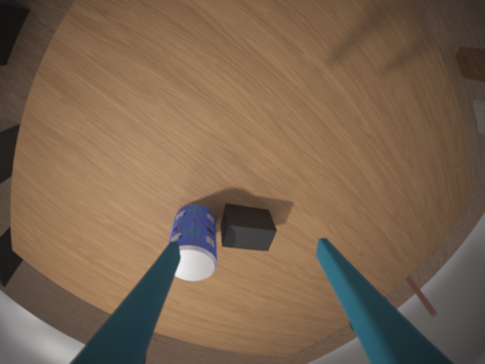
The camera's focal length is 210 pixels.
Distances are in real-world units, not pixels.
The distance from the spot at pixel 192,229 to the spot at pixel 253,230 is 9.1 centimetres.
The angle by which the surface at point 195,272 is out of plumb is 90°.
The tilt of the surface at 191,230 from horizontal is 90°.
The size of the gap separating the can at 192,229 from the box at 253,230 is 0.9 centimetres.
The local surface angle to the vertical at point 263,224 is 0°.
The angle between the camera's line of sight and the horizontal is 63°.
